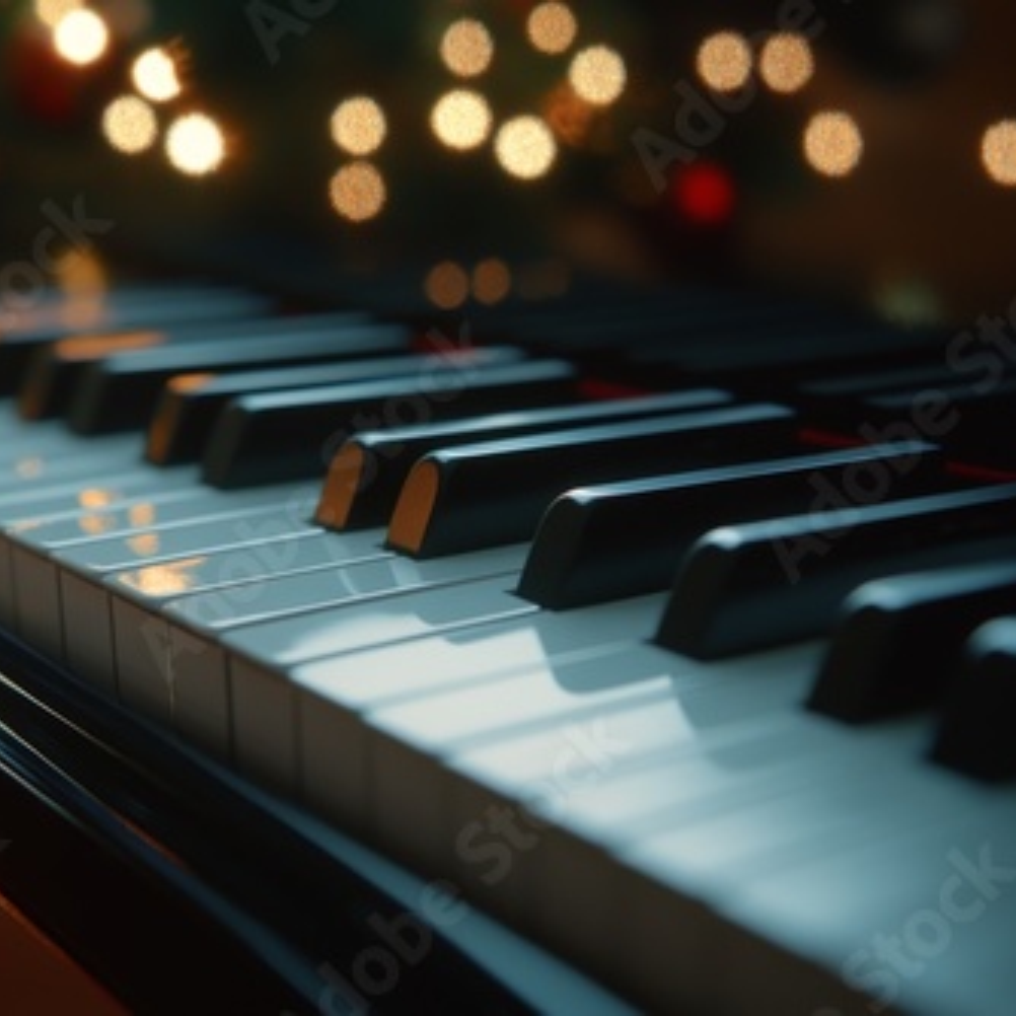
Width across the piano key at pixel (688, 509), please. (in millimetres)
I'd say 12 mm.
